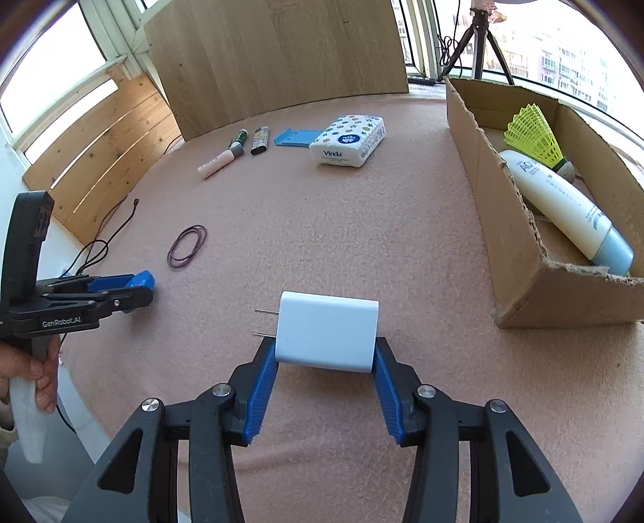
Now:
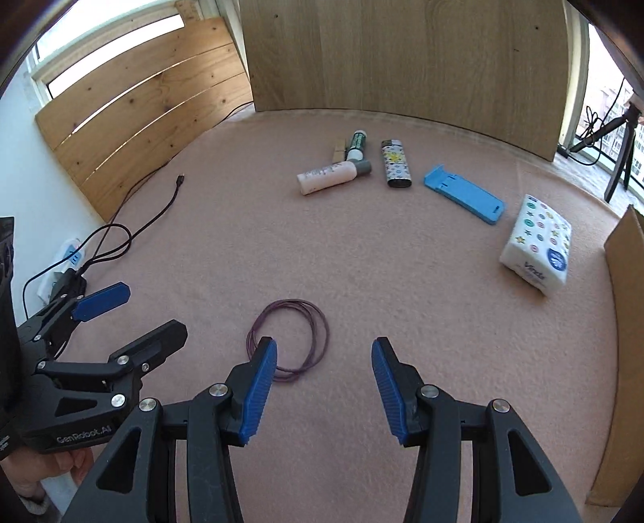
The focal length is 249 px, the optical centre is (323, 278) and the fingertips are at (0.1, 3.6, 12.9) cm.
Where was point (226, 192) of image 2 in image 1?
[163, 196]
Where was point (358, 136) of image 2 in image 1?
[240, 133]
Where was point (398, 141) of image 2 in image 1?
[266, 126]
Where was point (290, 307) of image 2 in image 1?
[190, 232]
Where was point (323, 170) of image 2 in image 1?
[211, 160]
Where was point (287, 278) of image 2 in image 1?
[189, 220]
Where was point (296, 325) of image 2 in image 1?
[191, 238]
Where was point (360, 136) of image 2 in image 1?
[241, 133]
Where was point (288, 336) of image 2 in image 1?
[187, 245]
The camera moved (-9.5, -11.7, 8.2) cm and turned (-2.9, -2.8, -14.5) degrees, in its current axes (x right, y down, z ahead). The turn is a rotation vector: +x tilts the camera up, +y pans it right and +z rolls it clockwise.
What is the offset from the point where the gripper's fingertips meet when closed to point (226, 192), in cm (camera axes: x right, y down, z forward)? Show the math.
Same point in image 1: (163, 196)
Lens distortion: too large to triangulate
Depth ≈ 25.8 cm
Right of the camera ≈ -11.0 cm
Down from the camera ≈ -9.8 cm
From the fingertips = (right, down, depth) - fingertips = (-11.0, -9.8, 25.8) - (0.1, 3.6, 12.9) = (-11.1, -13.4, 12.9) cm
Between the fingers? no
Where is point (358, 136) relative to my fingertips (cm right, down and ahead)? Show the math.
Same point in image 1: (240, 133)
Lens distortion: too large to triangulate
Depth ≈ 24.8 cm
Right of the camera ≈ 4.1 cm
Down from the camera ≈ -16.2 cm
From the fingertips = (right, down, depth) - fingertips = (4.1, -16.2, 24.8) - (0.1, 3.6, 12.9) = (4.0, -19.8, 11.9) cm
Between the fingers? no
